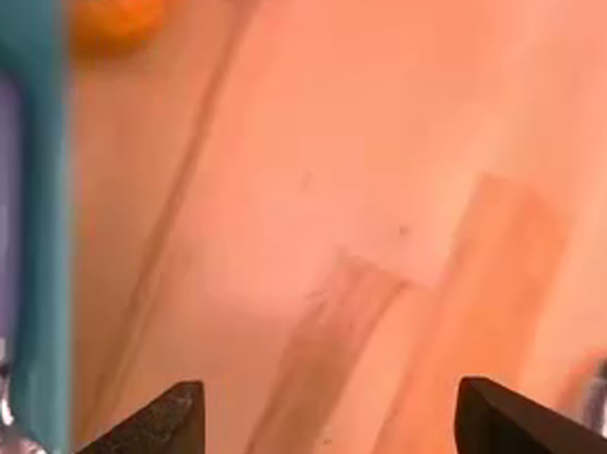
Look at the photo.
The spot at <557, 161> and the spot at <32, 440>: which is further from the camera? The spot at <557, 161>.
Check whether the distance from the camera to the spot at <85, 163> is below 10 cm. Nope.
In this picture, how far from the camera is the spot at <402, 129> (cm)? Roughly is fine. 25 cm.
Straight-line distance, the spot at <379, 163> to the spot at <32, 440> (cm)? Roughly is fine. 15 cm.
